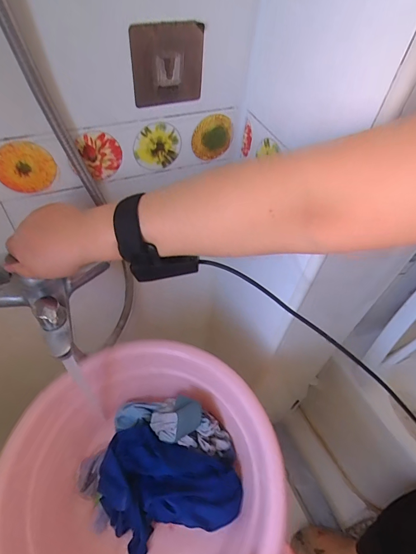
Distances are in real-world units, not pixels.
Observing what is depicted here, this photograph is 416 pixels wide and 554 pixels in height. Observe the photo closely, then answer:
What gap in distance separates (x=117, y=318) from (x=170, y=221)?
0.364 meters

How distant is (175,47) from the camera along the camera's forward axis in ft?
1.105

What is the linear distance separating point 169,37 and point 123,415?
0.496 metres

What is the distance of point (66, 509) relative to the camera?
0.468 metres

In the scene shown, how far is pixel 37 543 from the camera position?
0.418 meters

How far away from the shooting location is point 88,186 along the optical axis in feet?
1.326

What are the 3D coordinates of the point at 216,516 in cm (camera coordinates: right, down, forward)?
(1.0, 30.4, 43.8)

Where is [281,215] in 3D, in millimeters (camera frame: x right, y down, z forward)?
(51, -43, 240)

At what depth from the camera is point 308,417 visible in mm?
1096

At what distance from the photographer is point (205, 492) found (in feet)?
1.451

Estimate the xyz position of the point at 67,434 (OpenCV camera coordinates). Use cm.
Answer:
(-20.8, 23.3, 50.9)

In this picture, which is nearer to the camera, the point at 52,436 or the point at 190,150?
the point at 190,150

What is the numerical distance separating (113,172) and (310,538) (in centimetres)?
103.2

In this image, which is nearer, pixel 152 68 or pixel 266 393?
pixel 152 68

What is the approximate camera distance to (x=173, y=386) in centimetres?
54.1

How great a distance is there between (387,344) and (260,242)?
0.582 metres

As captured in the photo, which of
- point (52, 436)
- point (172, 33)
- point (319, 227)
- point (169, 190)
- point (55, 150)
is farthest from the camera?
point (52, 436)

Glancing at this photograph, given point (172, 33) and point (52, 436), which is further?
point (52, 436)

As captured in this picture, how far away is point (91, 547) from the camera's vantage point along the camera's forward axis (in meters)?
0.451

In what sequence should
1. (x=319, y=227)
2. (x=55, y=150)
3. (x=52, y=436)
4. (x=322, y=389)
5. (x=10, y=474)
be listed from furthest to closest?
(x=322, y=389) > (x=52, y=436) > (x=10, y=474) > (x=55, y=150) > (x=319, y=227)

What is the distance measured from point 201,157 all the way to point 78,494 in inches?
19.62

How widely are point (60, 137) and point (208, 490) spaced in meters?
0.452

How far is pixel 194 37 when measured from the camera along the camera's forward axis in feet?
1.106
